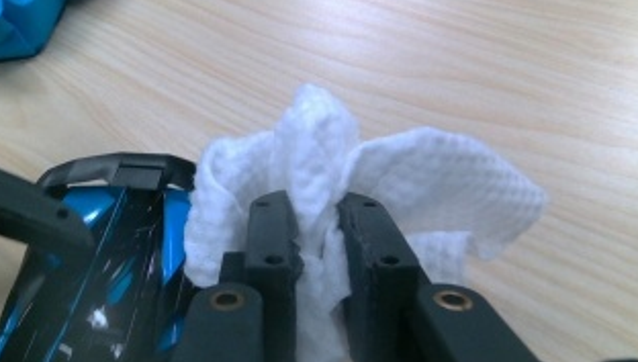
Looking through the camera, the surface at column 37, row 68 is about 23cm away.
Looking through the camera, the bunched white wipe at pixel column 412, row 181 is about 9cm away.
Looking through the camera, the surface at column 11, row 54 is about 23cm away.
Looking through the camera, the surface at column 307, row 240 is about 8cm away.
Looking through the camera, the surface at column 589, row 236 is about 16cm away.
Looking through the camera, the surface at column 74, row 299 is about 12cm away.
